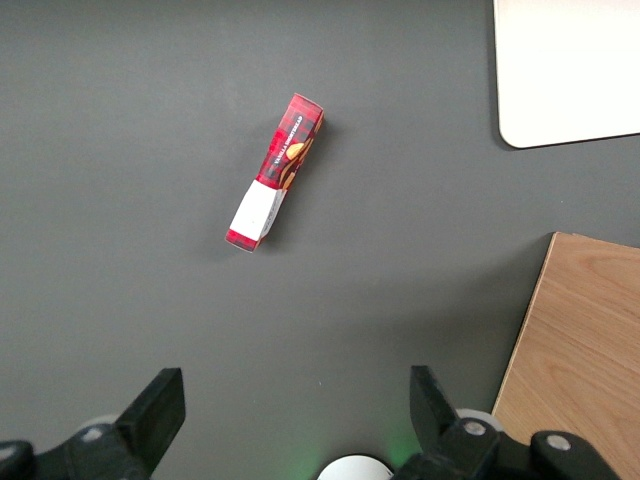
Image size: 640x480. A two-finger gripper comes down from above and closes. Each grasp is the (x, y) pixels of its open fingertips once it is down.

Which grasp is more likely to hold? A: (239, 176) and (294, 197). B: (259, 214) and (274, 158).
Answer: A

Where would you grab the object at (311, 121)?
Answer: [[250, 161], [298, 184]]

